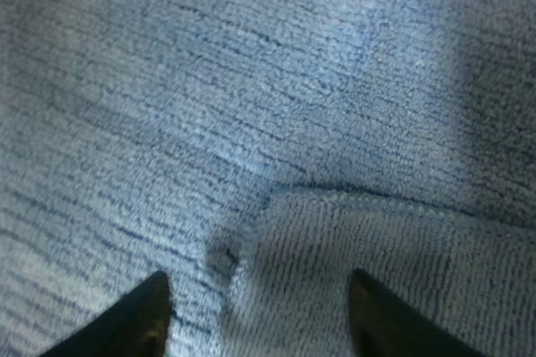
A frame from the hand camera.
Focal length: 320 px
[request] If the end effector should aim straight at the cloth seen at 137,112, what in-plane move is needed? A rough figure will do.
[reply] The move is 4 cm left and 4 cm up.
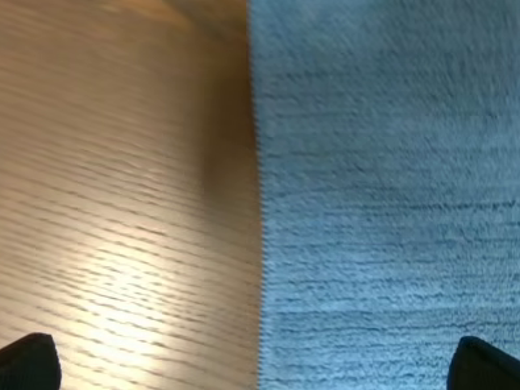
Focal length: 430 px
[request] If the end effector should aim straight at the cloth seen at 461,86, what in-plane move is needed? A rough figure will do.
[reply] The move is 8 cm right and 4 cm up.
